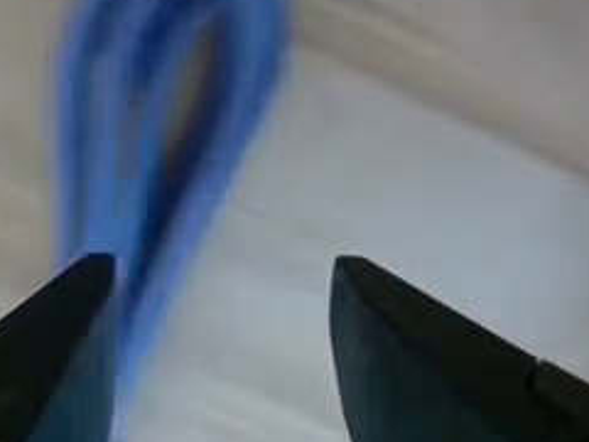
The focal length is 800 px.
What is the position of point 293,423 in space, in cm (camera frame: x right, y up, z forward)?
(-0.1, -4.4, 17.9)

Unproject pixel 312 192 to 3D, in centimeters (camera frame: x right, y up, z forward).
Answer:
(0.3, 0.6, 15.5)

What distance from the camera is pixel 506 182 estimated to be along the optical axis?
161 mm

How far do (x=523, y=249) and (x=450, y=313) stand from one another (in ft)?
0.28

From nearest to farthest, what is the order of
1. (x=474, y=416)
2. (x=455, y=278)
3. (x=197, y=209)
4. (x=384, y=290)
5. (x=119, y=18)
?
(x=474, y=416) < (x=384, y=290) < (x=119, y=18) < (x=197, y=209) < (x=455, y=278)

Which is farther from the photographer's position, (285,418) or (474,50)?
(285,418)

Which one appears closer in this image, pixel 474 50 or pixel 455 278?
pixel 474 50

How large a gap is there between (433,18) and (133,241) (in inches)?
2.66

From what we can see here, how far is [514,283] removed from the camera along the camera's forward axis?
0.565ft

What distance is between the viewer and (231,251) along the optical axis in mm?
157

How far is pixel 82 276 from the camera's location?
0.09 meters

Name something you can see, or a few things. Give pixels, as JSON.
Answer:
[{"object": "blue-violet coiled USB cable", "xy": [163, 55]}]

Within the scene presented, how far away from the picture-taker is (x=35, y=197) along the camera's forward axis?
145 millimetres

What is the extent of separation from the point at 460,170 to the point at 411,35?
0.03m

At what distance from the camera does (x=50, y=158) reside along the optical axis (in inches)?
5.58

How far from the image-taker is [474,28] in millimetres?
146

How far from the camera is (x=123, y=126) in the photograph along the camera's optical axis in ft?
0.45

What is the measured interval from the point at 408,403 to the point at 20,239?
3.52 inches
